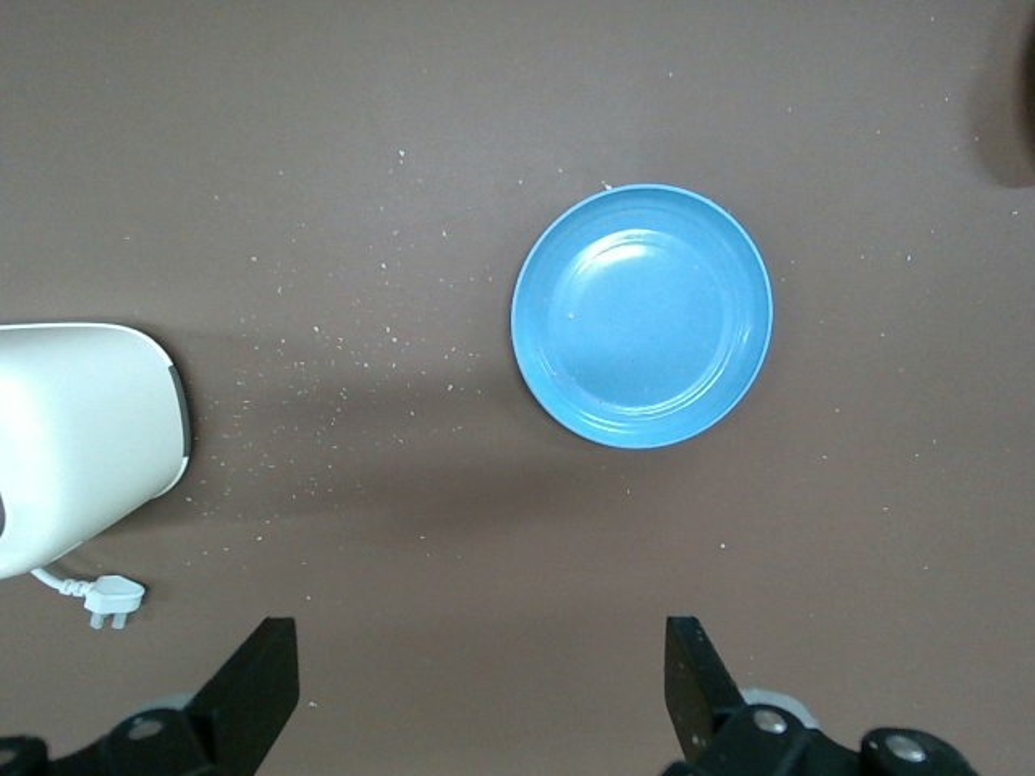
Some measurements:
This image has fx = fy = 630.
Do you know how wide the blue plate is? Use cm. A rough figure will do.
Approx. 20 centimeters.
